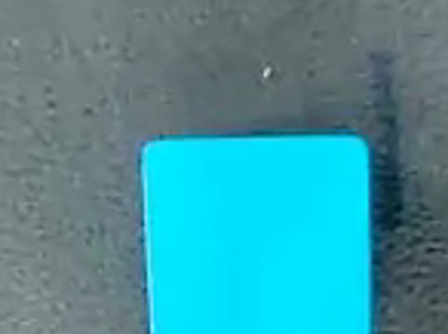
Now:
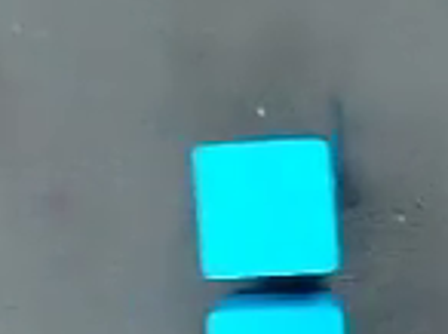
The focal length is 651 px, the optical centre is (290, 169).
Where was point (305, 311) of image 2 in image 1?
out of view
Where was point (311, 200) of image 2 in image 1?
[332, 239]
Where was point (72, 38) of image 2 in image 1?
out of view
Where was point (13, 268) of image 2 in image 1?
out of view
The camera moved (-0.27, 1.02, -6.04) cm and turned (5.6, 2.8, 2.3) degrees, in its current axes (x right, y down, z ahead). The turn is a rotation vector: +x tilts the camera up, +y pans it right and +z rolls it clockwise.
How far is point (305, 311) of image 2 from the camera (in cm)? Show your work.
In image 1: out of view, so can't triangulate
Depth by eye ~ 14.1 cm
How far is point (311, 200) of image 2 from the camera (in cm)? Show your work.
In image 1: (332, 239)
Lens distortion: small
With the camera's turn undone = (332, 239) rotated by (-5.6, -2.8, -2.3) degrees = (305, 303)
Shift in y = 303 - 200 = 103 px
Pixels from centre = 303 - 169 = 134 px
Depth = (focal length * move down - pixels from centre * move ahead) / shift = (651 * 1.02 - 134 * (-6.04)) / 103 = (664.02 - (-809.36)) / 103 = 1473.38 / 103 = 14.3 cm
